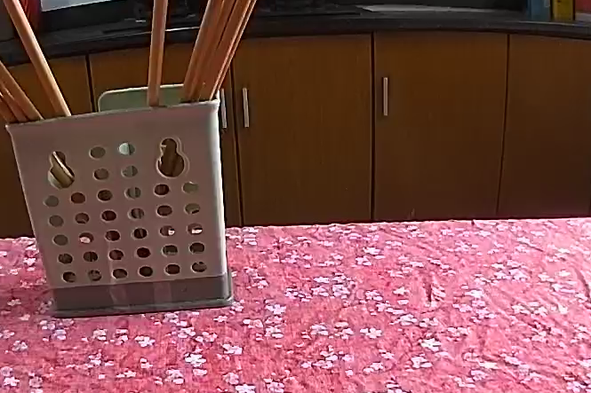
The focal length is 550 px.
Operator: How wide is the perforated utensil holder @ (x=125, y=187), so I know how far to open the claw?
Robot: approximately 126 millimeters
